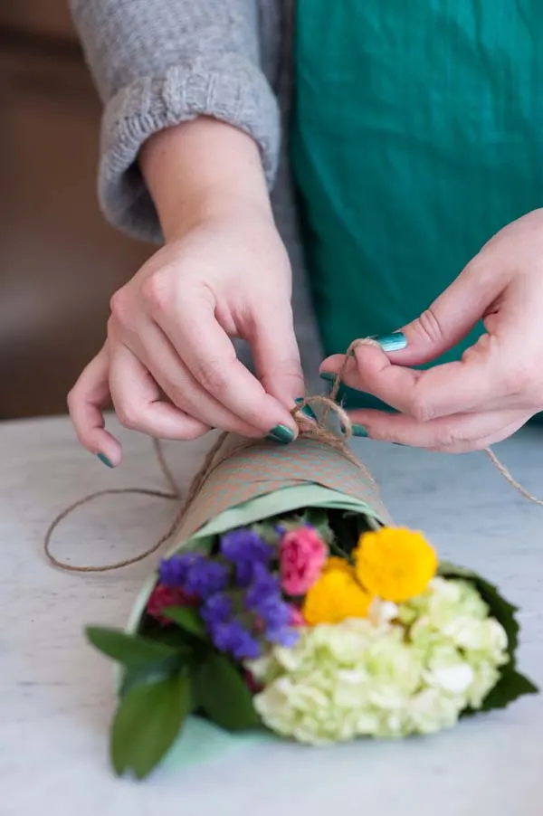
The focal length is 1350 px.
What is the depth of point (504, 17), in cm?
87.1
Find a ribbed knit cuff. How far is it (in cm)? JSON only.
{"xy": [170, 109], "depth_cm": 85.6}
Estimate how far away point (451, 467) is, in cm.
92.6
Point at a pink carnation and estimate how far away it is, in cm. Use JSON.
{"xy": [300, 559], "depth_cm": 63.3}
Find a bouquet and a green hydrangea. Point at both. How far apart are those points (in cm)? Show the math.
Bouquet: at (304, 617), depth ≈ 62.9 cm
Green hydrangea: at (385, 670), depth ≈ 61.3 cm
Gap in the image plane ≈ 4.2 cm
Depth gap = 62.9 - 61.3 = 1.6 cm
Distance = sqrt(gap in the image plane^2 + depth gap^2) = sqrt(4.2^2 + 1.6^2) = 4.5 cm
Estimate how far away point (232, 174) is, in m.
0.85
